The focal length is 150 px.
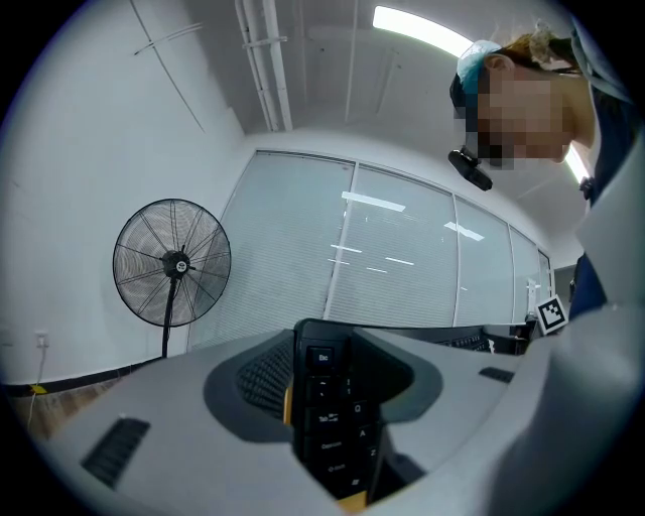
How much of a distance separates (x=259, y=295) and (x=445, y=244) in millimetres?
1578

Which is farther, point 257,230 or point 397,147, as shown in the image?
point 397,147

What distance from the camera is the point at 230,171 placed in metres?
1.205

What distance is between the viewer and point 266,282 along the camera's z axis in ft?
3.390

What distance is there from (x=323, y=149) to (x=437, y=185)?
118.9 cm

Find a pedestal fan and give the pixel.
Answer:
(170, 266)

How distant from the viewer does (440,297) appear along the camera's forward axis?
3.360 ft

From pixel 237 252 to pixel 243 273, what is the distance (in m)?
0.176

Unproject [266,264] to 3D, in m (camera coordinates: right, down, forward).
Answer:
(-0.421, 0.049, 1.060)

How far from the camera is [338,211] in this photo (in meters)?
1.157

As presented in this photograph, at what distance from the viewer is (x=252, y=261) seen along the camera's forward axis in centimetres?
106.0

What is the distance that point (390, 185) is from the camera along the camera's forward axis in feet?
3.994

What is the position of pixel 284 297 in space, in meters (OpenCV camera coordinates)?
(-0.277, 0.278, 1.017)

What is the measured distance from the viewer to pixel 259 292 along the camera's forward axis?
3.337ft

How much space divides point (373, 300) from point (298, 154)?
56.42 inches

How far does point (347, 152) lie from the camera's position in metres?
1.275
